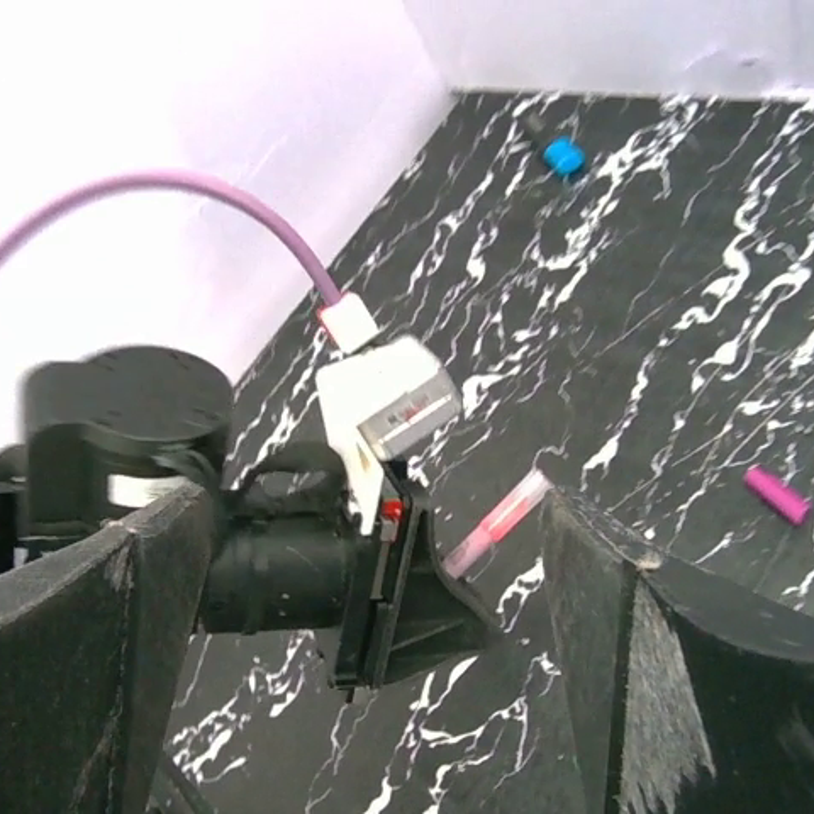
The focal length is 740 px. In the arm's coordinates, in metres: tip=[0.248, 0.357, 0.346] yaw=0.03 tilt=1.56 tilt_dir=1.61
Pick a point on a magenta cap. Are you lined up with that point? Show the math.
Magenta cap: pixel (775, 494)
Spot straight below the gripper: (687, 806)
Offset right in the image ≈ 0.092 m
Offset up in the image ≈ 0.155 m
Image right, in the arm's axes = (cos(yaw), sin(yaw)) = (cos(0.03), sin(0.03)) = (1.000, 0.030)
Image up, in the arm's axes = (-sin(yaw), cos(yaw)) = (-0.030, 1.000)
Move = offset right * image right + offset up * image up = 0.092 * (1.000, 0.030) + 0.155 * (-0.030, 1.000) = (0.087, 0.158) m
Goal = tip + move = (0.248, 0.357) + (0.087, 0.158) = (0.335, 0.515) m
Distance to move = sqrt(0.087^2 + 0.158^2) = 0.180 m
Lined up (within 0.02 m)? 0.180 >= 0.02, so no
